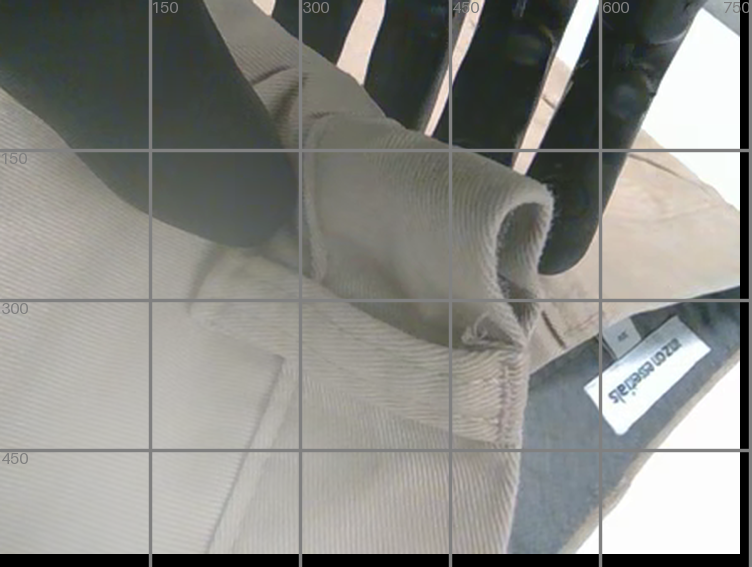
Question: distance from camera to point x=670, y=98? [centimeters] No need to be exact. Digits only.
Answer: 50

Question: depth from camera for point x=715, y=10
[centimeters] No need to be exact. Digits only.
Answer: 62

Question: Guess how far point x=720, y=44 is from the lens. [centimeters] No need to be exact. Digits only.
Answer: 58

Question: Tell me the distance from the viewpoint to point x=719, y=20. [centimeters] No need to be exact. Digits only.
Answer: 63

